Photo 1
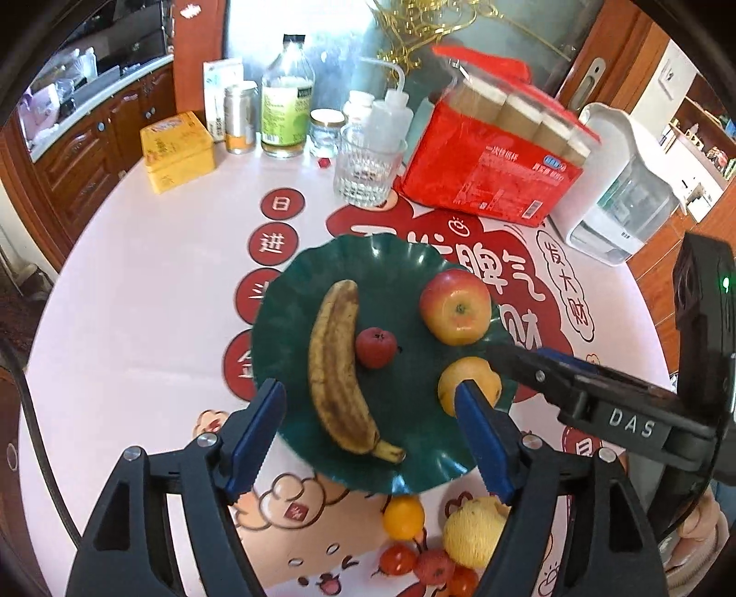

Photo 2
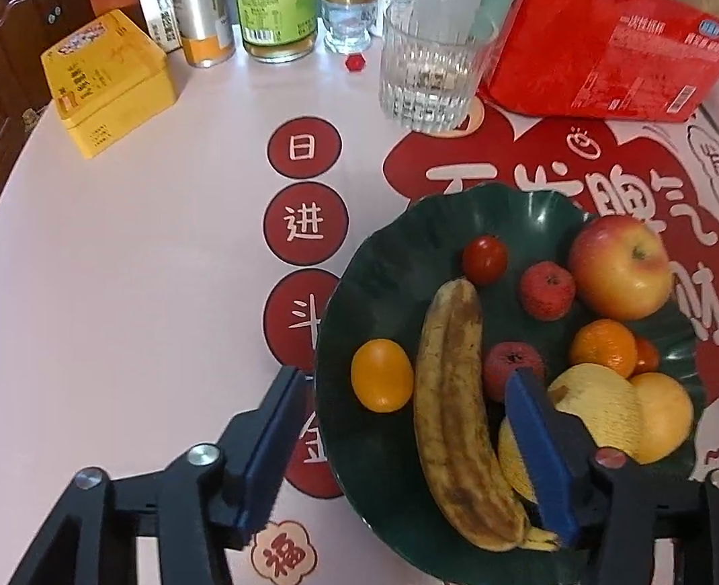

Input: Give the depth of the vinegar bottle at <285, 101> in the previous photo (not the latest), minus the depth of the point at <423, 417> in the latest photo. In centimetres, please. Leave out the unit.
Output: 10.3
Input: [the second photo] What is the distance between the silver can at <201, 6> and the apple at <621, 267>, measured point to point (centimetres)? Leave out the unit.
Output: 38.0
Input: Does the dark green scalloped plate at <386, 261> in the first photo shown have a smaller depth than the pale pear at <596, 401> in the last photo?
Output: no
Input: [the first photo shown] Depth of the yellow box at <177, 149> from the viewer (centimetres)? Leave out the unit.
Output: 27.4
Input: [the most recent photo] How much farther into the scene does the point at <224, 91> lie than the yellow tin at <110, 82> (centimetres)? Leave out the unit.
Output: 5.8
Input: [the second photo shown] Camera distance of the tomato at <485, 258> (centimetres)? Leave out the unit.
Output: 22.9
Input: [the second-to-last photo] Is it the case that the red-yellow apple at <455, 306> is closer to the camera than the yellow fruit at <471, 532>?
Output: no
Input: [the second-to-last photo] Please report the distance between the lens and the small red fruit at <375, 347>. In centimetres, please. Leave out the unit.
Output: 21.6
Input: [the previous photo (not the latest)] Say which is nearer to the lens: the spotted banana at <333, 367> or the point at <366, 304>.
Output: spotted banana at <333, 367>
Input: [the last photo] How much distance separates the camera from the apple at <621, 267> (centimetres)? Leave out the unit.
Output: 19.2
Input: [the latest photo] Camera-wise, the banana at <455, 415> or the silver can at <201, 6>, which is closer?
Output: banana
